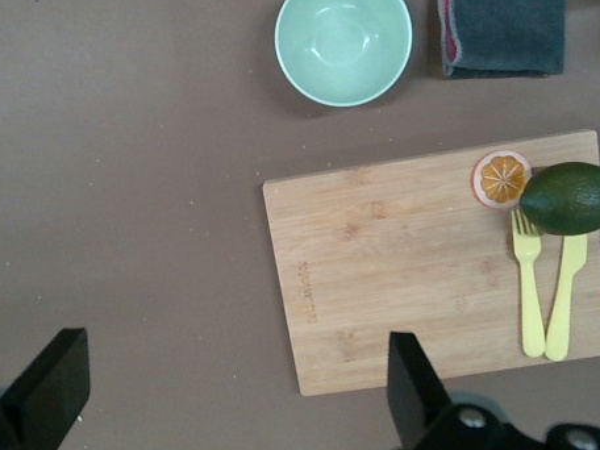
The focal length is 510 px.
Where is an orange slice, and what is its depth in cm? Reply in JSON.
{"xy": [503, 170], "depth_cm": 49.4}
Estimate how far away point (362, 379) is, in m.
0.541
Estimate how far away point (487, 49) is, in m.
0.462
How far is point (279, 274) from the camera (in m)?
0.526
